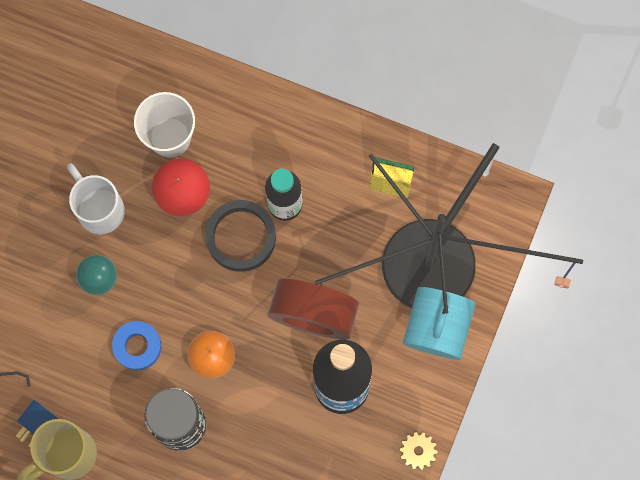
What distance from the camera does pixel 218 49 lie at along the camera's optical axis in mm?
3397

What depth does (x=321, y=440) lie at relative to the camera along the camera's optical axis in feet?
7.658

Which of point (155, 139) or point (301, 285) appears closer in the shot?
point (301, 285)

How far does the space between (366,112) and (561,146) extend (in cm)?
100.5

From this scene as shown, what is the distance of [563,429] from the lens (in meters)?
3.232

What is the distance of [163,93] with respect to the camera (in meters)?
2.354

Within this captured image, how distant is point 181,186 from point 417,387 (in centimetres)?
42.9

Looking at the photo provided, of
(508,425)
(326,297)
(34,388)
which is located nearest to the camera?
(326,297)

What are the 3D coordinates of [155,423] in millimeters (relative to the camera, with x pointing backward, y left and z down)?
(-2190, 213, 237)

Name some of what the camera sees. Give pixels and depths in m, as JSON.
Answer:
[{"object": "mug", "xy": [60, 451], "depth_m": 2.330}]

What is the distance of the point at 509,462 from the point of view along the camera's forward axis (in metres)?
3.220

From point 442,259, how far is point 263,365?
14.18 inches

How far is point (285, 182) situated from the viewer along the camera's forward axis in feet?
7.428

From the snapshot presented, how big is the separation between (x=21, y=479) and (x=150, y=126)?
53.0cm

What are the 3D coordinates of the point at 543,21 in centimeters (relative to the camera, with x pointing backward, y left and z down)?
(-340.3, -44.9, -43.9)

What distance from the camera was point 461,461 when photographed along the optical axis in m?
3.221

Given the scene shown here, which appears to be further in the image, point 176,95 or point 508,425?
point 508,425

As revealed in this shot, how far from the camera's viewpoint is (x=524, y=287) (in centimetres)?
329.0
